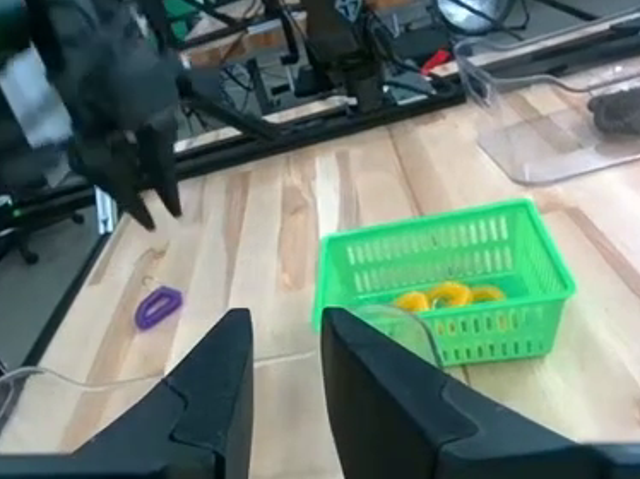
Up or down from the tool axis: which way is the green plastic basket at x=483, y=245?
down
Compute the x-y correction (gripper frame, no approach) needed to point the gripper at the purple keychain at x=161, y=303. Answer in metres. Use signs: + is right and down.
(-0.091, 0.190)
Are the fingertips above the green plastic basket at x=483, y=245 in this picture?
no
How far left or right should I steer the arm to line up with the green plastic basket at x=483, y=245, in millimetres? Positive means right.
166
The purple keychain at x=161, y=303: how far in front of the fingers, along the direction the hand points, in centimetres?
38.8
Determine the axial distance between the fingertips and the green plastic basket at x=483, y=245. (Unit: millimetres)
290
